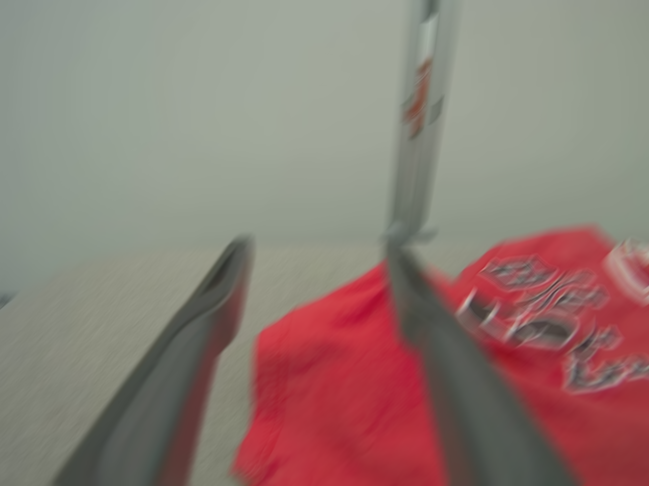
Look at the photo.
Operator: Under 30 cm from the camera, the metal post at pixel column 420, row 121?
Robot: No.
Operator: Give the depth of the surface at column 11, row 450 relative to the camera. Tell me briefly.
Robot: About 19.1 cm from the camera.
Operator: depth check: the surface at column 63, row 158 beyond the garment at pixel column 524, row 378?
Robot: Yes.
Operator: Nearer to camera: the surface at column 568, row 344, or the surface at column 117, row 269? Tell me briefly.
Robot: The surface at column 568, row 344 is in front.
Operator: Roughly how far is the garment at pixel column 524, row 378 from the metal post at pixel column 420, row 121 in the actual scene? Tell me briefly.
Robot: approx 53.9 cm
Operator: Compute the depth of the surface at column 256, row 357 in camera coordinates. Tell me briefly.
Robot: Roughly 19.5 cm from the viewpoint.
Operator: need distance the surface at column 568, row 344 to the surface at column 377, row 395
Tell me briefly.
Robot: That's roughly 12.9 cm.
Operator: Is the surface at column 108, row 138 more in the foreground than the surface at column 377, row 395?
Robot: No.
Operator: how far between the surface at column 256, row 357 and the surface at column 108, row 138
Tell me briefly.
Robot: Looks like 62.9 cm.
